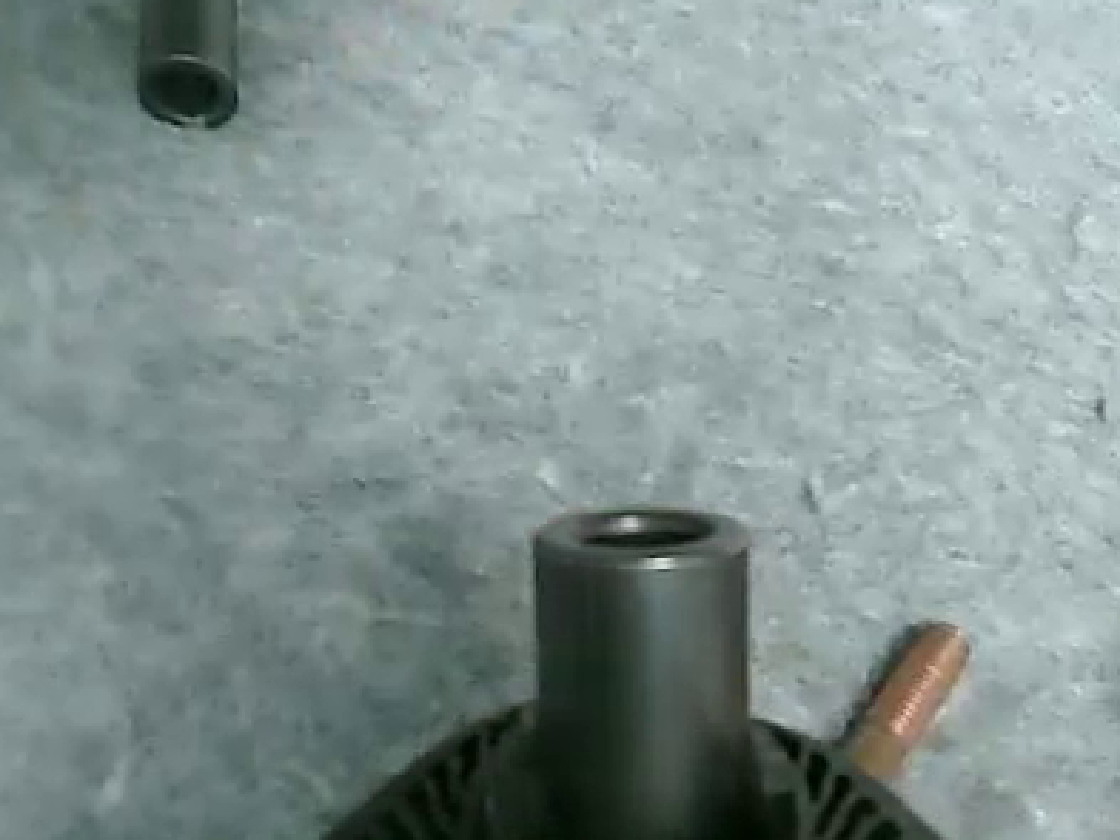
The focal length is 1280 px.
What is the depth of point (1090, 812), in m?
0.21
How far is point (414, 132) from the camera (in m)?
0.26
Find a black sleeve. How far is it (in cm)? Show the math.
Pixel: (645, 687)
Opposite edges: (528, 739), (747, 719)
Apparent span = sqrt((747 - 528)**2 + (739 - 719)**2) = 220 px
Real span ~ 2.0 cm
Depth = focal length * real span / apparent span = 1280 * 2.0 / 220 = 11.6 cm
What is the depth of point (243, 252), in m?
0.23
